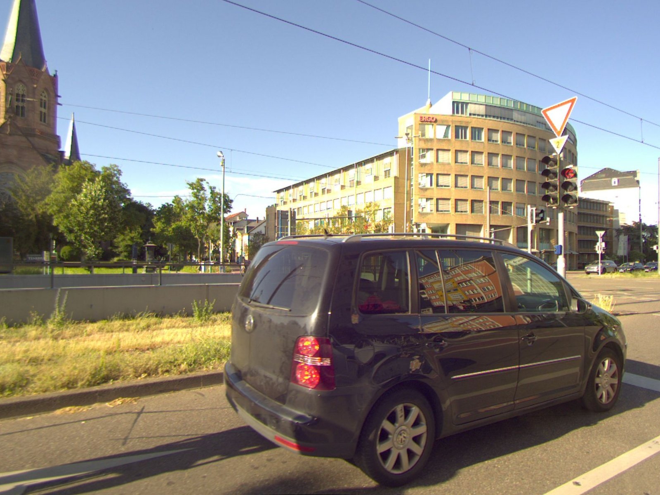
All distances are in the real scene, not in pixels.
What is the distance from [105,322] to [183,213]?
49.2m

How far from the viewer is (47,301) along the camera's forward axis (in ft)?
24.6

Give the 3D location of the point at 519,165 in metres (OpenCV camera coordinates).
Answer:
(29.96, -12.51, 65.64)

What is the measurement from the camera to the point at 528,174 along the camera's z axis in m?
66.3

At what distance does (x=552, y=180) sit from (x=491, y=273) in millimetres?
6970

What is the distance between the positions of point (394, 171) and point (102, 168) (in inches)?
1815

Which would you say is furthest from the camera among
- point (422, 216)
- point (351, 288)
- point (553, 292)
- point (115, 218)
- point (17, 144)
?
point (17, 144)

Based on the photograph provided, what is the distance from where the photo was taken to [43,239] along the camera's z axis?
57832 millimetres

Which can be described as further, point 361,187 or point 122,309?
point 361,187

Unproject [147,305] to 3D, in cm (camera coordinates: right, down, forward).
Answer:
(-387, 118, 848)

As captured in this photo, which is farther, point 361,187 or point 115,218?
point 361,187

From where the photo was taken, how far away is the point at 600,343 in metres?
4.20

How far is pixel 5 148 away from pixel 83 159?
90.3 feet

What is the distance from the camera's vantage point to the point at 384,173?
240ft

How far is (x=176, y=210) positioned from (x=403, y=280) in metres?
64.0

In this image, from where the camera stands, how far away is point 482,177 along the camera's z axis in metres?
62.3

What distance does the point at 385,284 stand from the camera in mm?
4460

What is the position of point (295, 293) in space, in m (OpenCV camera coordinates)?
(-0.21, 0.27, 2.51)

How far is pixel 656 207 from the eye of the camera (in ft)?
134

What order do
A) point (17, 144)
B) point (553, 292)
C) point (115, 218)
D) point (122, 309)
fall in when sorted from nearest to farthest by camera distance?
point (553, 292)
point (122, 309)
point (115, 218)
point (17, 144)

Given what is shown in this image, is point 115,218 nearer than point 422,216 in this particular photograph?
Yes

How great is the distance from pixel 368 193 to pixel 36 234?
174 ft

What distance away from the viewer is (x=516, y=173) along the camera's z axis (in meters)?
64.9
